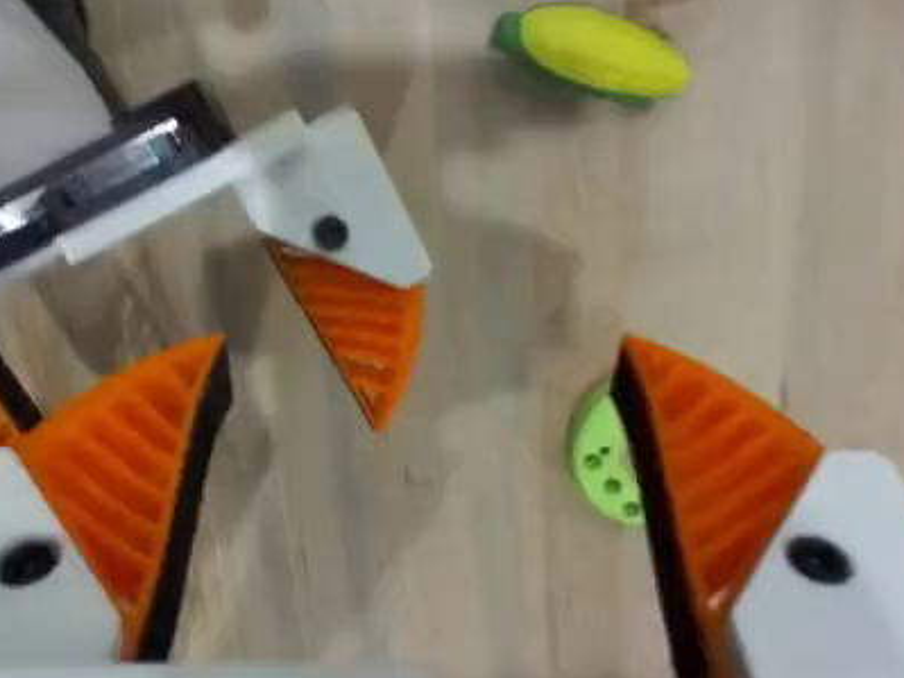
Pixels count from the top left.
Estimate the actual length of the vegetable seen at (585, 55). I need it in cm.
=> approx. 8.8 cm
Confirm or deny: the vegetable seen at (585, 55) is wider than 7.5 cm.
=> no
